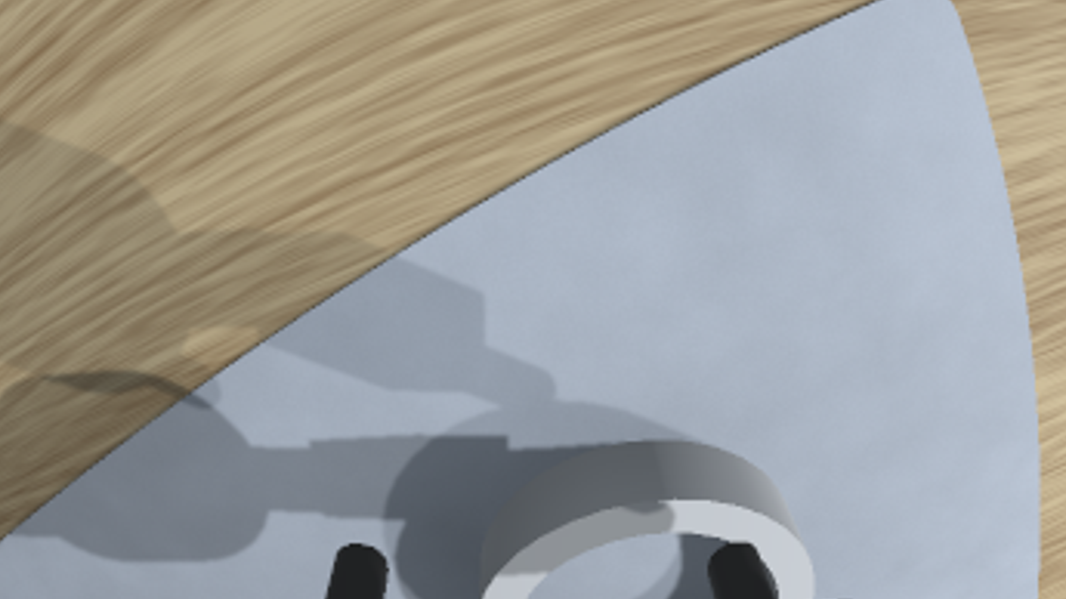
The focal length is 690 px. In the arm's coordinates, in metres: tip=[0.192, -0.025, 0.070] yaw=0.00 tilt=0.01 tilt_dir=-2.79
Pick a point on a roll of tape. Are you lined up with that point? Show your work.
Roll of tape: at (622, 507)
Spot straight below the gripper: (544, 455)
Gap right in the image ≈ 0.018 m
Gap up in the image ≈ 0.003 m
Image right, in the arm's axes = (cos(yaw), sin(yaw)) = (cos(0.00), sin(0.00)) = (1.000, 0.000)
Image up, in the arm's axes = (-sin(yaw), cos(yaw)) = (0.000, 1.000)
Move = gap right * image right + gap up * image up = 0.018 * (1.000, 0.000) + 0.003 * (0.000, 1.000) = (0.018, 0.003) m
Goal = tip + move = (0.192, -0.025) + (0.018, 0.003) = (0.210, -0.022) m
Length of the move = sqrt(0.018^2 + 0.003^2) = 0.018 m
Lined up (within 0.02 m)? 0.018 < 0.02, so yes
